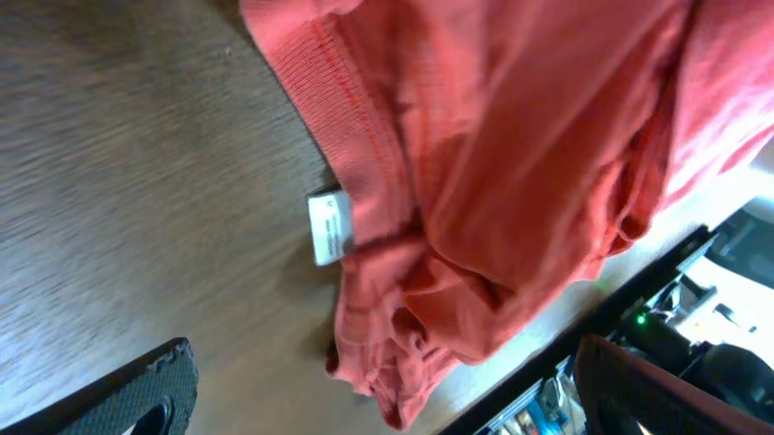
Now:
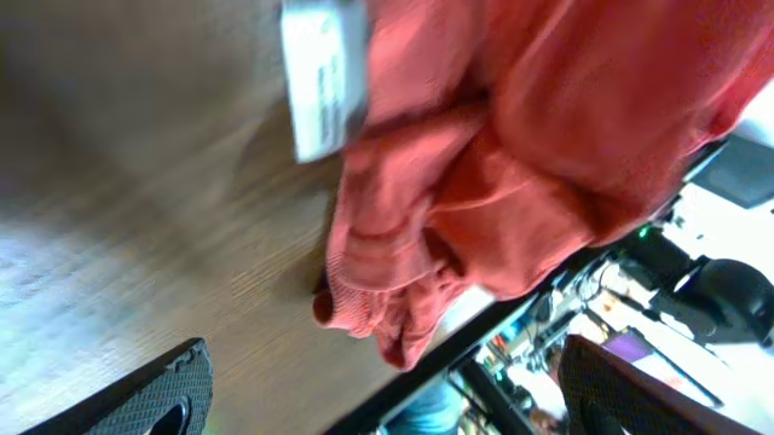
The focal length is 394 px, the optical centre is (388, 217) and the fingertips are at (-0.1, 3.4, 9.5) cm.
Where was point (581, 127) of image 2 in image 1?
[480, 245]
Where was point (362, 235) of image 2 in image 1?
[351, 308]
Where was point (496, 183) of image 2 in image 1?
[438, 277]
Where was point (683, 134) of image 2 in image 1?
[547, 249]
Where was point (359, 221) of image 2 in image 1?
[350, 300]
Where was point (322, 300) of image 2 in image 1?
[331, 359]
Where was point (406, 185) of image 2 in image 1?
[381, 279]
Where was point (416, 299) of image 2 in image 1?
[402, 362]
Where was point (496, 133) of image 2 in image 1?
[433, 248]
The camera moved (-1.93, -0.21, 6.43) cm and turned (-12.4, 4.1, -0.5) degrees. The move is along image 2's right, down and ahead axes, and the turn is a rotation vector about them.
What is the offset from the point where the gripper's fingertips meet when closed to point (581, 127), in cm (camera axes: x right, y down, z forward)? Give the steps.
Same point in image 1: (480, 245)
Lens distortion: small
With the camera's turn undone = (480, 245) rotated by (12.4, -4.1, 0.5) degrees = (451, 160)
Disparity in x = 451 - 581 = -130 px
Pixels from centre = 451 - 388 = 63 px
Depth = (focal length * move right - pixels from centre * move ahead) / disparity = (394 * (-1.93) - 63 * 6.43) / (-130) = (-760.42 - 405.09) / (-130) = -1165.51 / (-130) = 9.0 cm
Right of the camera = (x - centre x) * depth / focal length = (581 - 388) * 9.0 / 394 = 4.4 cm
Down from the camera = (y - centre y) * depth / focal length = (127 - 217) * 9.0 / 394 = -2.1 cm
From the fingertips = (right, down, depth) - fingertips = (4.4, -2.1, 9.0) - (-0.1, 3.4, 9.5) = (4.5, -5.5, -0.5) cm
Between the fingers? no
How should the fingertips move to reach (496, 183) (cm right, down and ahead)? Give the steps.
Same point in image 1: (438, 277)
Lens distortion: small
With the camera's turn undone = (438, 277) rotated by (12.4, -4.1, 0.5) degrees = (409, 191)
Disparity in x = 409 - 496 = -87 px
Pixels from centre = 409 - 388 = 21 px
Depth = (focal length * move right - pixels from centre * move ahead) / disparity = (394 * (-1.93) - 21 * 6.43) / (-87) = (-760.42 - 135.03) / (-87) = -895.45 / (-87) = 10.3 cm
Right of the camera = (x - centre x) * depth / focal length = (496 - 388) * 10.3 / 394 = 2.8 cm
Down from the camera = (y - centre y) * depth / focal length = (183 - 217) * 10.3 / 394 = -0.9 cm
From the fingertips = (right, down, depth) - fingertips = (2.8, -0.9, 10.3) - (-0.1, 3.4, 9.5) = (2.9, -4.3, 0.8) cm
Between the fingers? no
